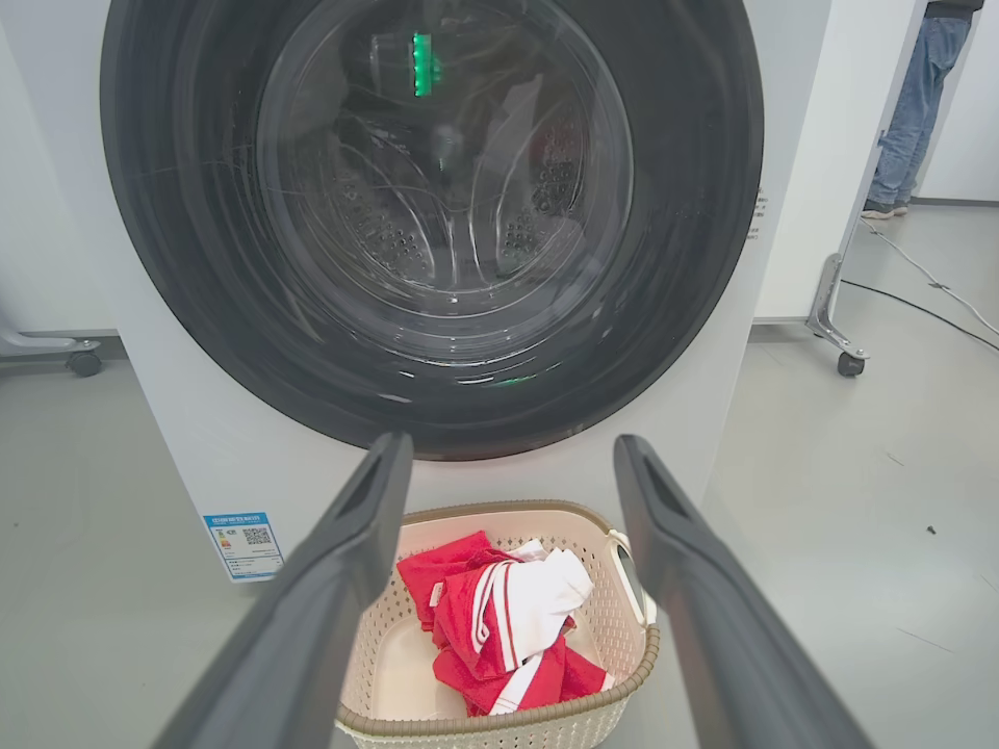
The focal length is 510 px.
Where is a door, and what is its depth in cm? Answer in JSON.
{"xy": [168, 260], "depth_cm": 37.3}
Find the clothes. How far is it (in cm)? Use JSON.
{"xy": [500, 625], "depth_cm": 47.0}
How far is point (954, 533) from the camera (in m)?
0.757
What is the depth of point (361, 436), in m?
0.477
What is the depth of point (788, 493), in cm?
82.6
